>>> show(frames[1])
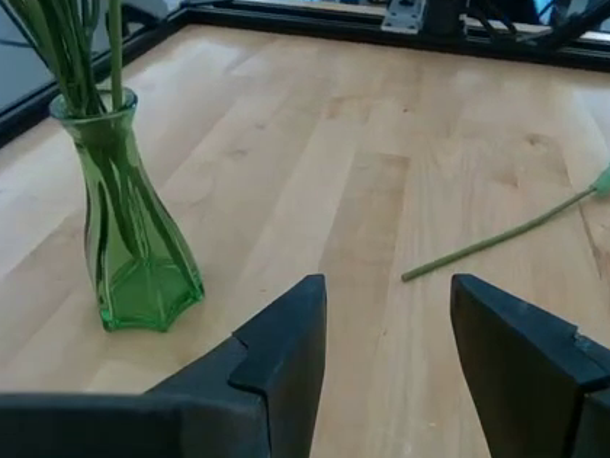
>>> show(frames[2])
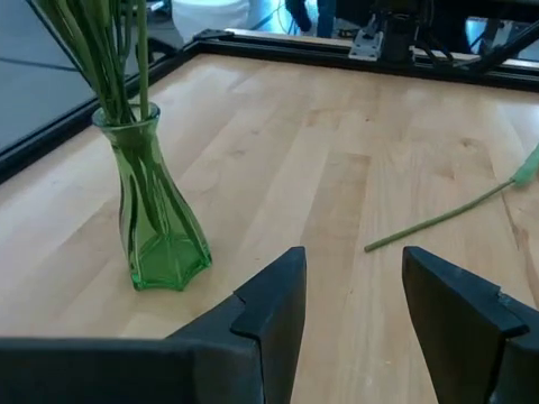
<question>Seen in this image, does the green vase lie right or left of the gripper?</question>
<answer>Left.</answer>
